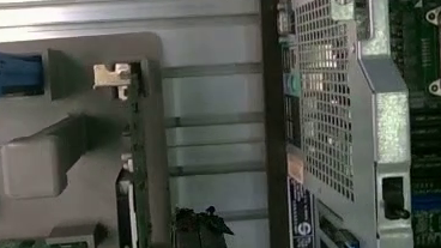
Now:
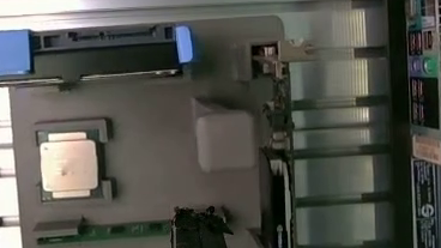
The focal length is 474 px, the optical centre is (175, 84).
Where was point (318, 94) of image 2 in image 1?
[198, 110]
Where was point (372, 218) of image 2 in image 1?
[251, 235]
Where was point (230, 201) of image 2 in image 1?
[107, 218]
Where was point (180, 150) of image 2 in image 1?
hidden
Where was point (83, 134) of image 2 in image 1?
out of view
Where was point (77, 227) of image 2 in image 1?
out of view
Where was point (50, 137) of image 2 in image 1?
out of view
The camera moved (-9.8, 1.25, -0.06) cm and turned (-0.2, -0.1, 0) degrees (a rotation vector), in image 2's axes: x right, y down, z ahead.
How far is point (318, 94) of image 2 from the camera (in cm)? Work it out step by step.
Same point in image 1: (198, 110)
Lens distortion: small
With the camera's turn undone = (198, 110) rotated by (0.2, 0.1, 0) degrees = (199, 108)
Disparity in x = 199 - 318 = -119 px
Pixels from centre = 199 - 175 = 24 px
Depth = (focal length * move right - pixels from centre * move ahead) / disparity = (474 * (-9.8) - 24 * (-0.06)) / (-119) = (-4645.2 - (-1.44)) / (-119) = -4643.76 / (-119) = 39.0 cm
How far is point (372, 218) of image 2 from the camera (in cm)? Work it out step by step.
Same point in image 1: (251, 235)
Lens distortion: small
With the camera's turn undone = (251, 235) rotated by (0.2, 0.1, 0) degrees = (252, 233)
Disparity in x = 252 - 372 = -120 px
Pixels from centre = 252 - 175 = 77 px
Depth = (focal length * move right - pixels from centre * move ahead) / disparity = (474 * (-9.8) - 77 * (-0.06)) / (-120) = (-4645.2 - (-4.62)) / (-120) = -4640.58 / (-120) = 38.7 cm
